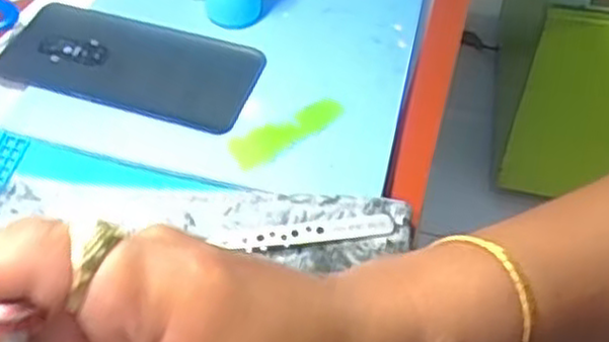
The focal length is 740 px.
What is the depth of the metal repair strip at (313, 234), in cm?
34.6
